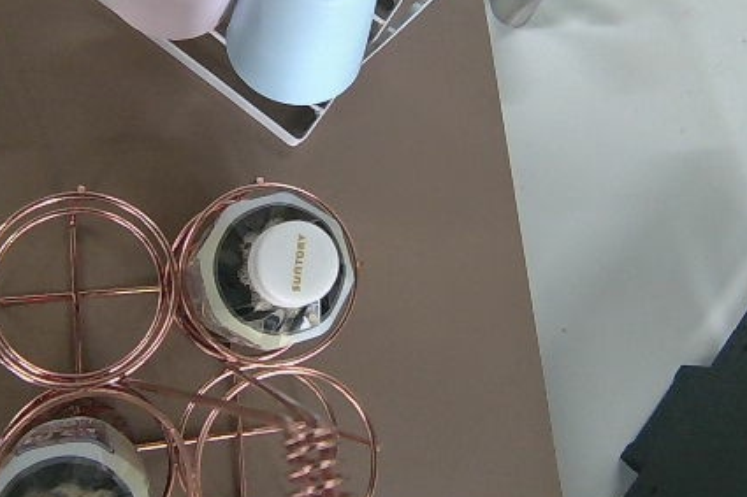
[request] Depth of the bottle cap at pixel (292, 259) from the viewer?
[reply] 36.1 cm
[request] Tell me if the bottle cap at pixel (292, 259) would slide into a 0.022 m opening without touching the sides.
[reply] no
